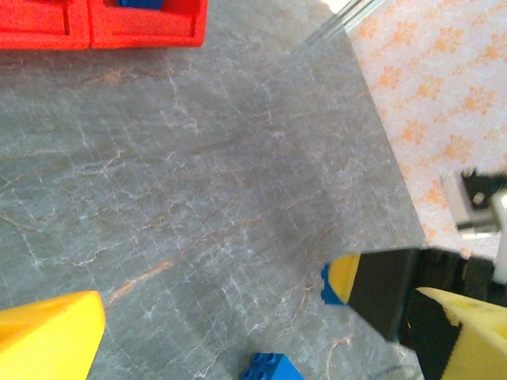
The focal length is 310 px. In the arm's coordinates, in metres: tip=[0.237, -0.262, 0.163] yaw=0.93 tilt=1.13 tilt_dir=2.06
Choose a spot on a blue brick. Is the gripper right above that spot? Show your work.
Blue brick: at (328, 296)
Where the gripper would land: (95, 333)
Error right in the picture ≈ 0.142 m
Error up in the picture ≈ 0.029 m
Picture right, in the arm's axes = (cos(yaw), sin(yaw)) = (cos(0.93), sin(0.93)) = (0.598, 0.802)
Picture up, in the arm's axes = (-sin(yaw), cos(yaw)) = (-0.802, 0.598)
Move = error right * picture right + error up * picture up = 0.142 * (0.598, 0.802) + 0.029 * (-0.802, 0.598) = (0.062, 0.131) m
Target = tip + move = (0.237, -0.262) + (0.062, 0.131) = (0.299, -0.131) m
Distance to move = sqrt(0.062^2 + 0.131^2) = 0.145 m
Lined up (within 0.02 m)? 0.145 >= 0.02, so no
